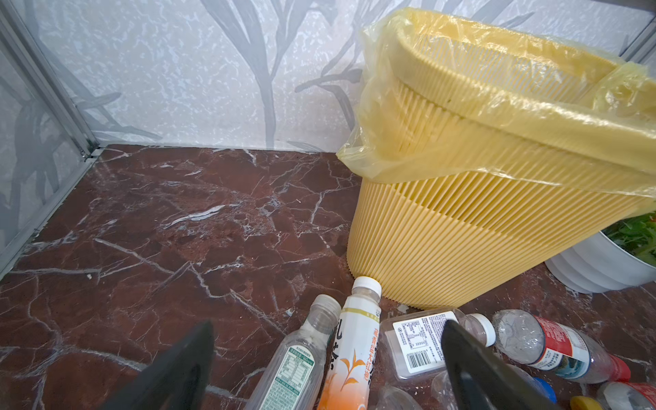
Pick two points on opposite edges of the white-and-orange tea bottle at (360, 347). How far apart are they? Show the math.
Physical span ≈ 4.8 cm
Opposite edges: (334, 341), (376, 351)
Span in the image = √((376 - 334)² + (351 - 341)²) = 43 px
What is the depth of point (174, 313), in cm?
30.4
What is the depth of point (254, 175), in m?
0.492
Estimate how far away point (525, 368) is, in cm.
32.4
